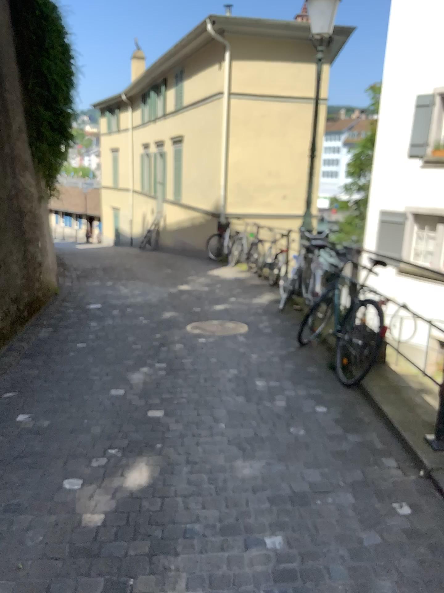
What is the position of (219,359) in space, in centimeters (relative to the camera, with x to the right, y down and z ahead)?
(-3, 58, 455)

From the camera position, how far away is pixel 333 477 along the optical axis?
256cm

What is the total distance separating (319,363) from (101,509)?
2.59 metres

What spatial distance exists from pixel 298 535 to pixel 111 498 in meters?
0.90

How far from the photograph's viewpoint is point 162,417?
3309mm

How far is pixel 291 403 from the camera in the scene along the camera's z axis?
139 inches

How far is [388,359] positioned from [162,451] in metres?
2.29

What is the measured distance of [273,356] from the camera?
4637mm

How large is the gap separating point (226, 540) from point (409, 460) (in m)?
1.18

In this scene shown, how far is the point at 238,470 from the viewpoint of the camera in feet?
8.66

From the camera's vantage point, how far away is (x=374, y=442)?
2.93m

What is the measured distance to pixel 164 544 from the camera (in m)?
2.07

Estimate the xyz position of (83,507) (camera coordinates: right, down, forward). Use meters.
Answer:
(-0.65, 0.99, 2.32)

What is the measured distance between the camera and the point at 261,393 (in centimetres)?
372

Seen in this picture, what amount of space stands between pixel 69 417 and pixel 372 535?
2042 millimetres

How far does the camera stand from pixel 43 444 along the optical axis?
2928mm

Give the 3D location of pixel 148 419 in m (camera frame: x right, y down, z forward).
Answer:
(-0.49, 0.81, 3.27)
